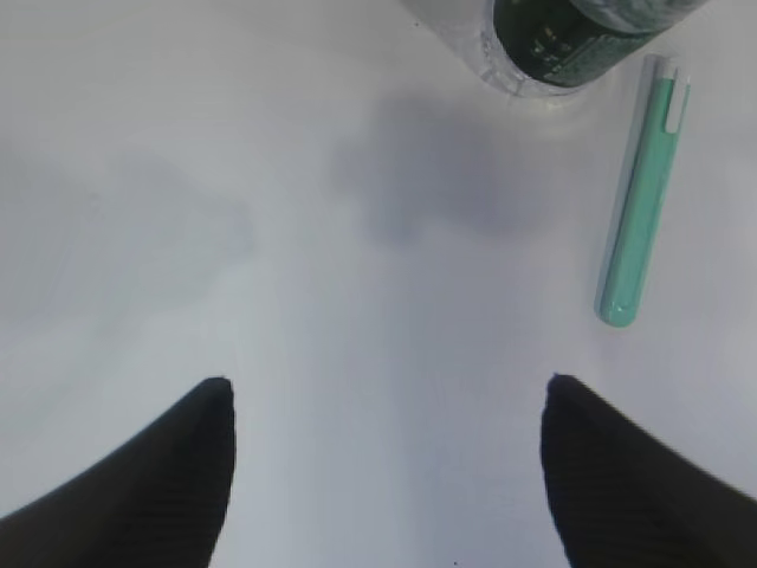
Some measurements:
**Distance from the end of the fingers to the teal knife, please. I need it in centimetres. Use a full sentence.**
Measured from the fingertips, the teal knife is 20.1 centimetres away.

